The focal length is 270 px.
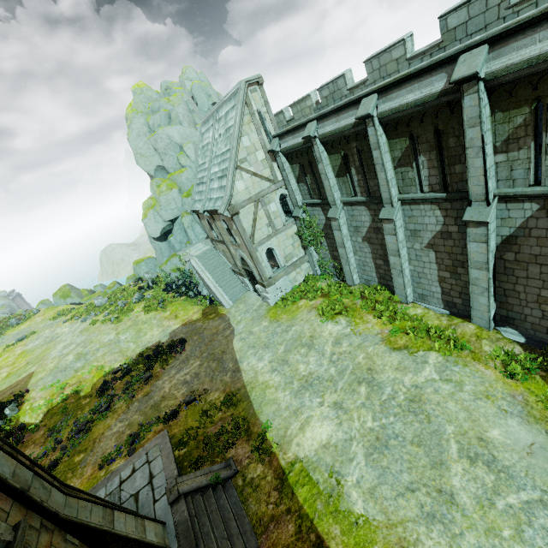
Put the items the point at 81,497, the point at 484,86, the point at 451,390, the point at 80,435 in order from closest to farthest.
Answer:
the point at 81,497, the point at 484,86, the point at 451,390, the point at 80,435

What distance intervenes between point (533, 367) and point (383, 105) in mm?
11003

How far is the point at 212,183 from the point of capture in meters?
19.6

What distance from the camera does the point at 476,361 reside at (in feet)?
34.4

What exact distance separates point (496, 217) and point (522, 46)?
15.9ft

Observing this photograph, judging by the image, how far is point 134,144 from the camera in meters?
30.8

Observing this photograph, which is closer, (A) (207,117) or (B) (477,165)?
(B) (477,165)

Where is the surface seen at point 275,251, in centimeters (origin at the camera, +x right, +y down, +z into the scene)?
(9, -160, 1927)

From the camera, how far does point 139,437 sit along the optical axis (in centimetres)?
1393

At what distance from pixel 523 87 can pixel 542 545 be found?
11.3m

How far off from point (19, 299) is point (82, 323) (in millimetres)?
63634

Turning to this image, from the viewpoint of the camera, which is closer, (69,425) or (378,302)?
(378,302)

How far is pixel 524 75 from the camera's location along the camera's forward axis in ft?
23.9

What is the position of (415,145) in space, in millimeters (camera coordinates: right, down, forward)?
(5637, -5092, 10898)

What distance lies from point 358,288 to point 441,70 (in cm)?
1077

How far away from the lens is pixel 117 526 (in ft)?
24.6

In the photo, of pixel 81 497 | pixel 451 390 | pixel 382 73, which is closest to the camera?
pixel 81 497

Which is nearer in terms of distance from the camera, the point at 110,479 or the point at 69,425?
the point at 110,479

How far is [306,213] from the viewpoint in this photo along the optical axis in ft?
61.0

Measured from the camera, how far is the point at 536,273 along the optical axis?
9438 mm

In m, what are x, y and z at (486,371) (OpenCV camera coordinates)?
(7.86, 3.59, 10.12)

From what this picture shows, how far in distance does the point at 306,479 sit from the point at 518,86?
527 inches

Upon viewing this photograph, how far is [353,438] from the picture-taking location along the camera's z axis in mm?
9602
